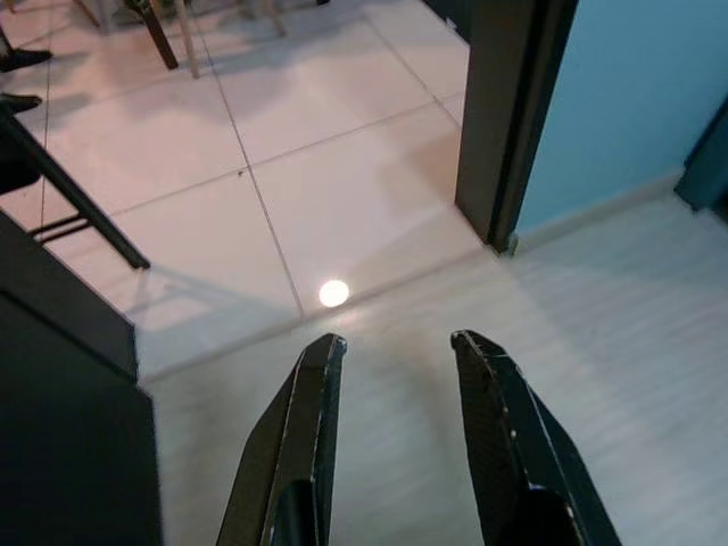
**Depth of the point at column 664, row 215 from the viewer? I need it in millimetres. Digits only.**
1002

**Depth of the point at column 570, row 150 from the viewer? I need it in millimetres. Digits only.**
773

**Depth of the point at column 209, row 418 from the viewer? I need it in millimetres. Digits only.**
859

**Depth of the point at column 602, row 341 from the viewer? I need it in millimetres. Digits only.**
861

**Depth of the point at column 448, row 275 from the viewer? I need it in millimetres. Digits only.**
968

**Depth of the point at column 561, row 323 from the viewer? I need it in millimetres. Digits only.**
885

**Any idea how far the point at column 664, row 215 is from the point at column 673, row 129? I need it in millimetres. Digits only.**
222

